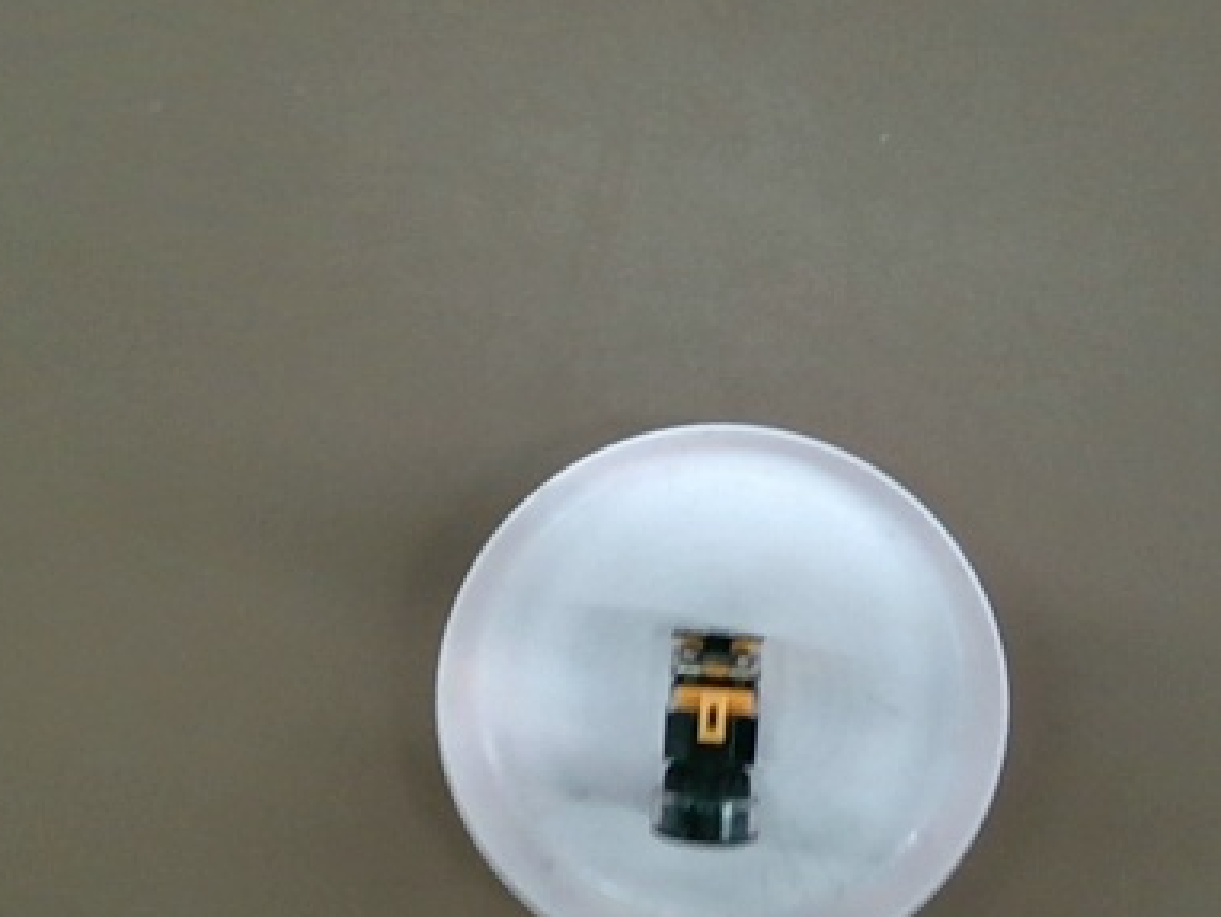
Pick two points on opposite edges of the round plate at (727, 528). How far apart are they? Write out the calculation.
Physical size ≈ 18.5 cm
Opposite edges: (439, 702), (1005, 702)
Size in the image = 1005 - 439 = 566 px
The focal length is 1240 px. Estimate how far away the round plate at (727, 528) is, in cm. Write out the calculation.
Depth = focal length × physical size / size in the image = 1240 × 18.5 / 566 = 40.5 cm
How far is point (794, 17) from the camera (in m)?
0.396
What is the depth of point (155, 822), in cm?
43.9
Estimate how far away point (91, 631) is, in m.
0.434
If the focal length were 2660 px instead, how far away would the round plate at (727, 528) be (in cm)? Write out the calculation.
Depth = focal length × physical size / size in the image = 2660 × 18.5 / 566 = 86.9 cm
